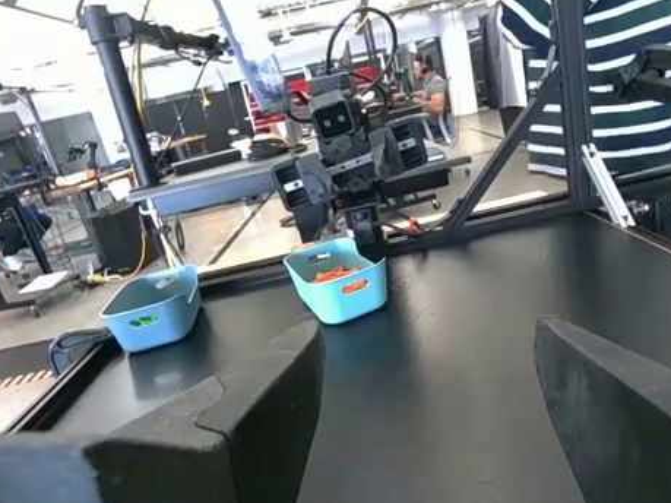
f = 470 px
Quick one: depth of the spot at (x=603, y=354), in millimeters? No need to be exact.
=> 78 millimeters.
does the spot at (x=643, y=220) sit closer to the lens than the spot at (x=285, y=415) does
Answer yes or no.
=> No.
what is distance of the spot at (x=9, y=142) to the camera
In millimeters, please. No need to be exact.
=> 3948 millimeters.
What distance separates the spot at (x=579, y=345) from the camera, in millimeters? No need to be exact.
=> 82 millimeters.
